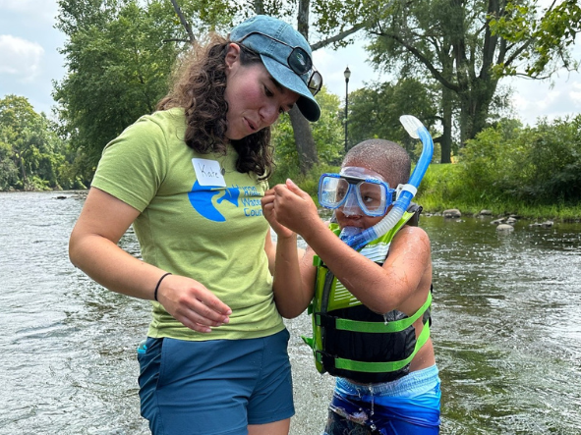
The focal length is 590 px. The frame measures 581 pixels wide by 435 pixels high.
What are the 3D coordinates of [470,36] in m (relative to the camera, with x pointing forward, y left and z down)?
(30.55, -9.23, -9.28)

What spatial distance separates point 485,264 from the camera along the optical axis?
8.72 metres

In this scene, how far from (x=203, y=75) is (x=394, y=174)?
759 millimetres

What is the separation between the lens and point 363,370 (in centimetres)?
203

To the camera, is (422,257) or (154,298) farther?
(422,257)

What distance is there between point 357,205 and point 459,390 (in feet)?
7.93

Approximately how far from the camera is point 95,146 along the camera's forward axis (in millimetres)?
37891

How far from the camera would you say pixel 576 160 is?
1394 centimetres

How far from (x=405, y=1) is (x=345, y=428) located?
90.9ft

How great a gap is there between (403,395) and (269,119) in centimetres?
106

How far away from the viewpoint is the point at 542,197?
14.7 m

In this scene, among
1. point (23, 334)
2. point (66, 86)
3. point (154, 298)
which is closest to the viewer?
point (154, 298)

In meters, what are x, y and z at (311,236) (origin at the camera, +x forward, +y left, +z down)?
(1.73, -0.06, 0.05)

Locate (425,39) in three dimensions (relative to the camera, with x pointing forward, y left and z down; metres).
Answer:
(31.41, -7.11, -9.40)

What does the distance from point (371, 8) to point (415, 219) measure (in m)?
21.4

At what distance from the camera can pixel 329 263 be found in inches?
70.1

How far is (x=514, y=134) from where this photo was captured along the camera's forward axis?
1754 centimetres

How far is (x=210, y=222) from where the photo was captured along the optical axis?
1.85 metres

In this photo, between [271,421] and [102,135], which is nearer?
[271,421]

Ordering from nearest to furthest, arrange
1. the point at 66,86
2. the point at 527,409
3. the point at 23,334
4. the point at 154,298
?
the point at 154,298
the point at 527,409
the point at 23,334
the point at 66,86

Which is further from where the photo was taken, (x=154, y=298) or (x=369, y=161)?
(x=369, y=161)

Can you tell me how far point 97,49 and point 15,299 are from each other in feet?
105

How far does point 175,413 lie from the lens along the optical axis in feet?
5.80
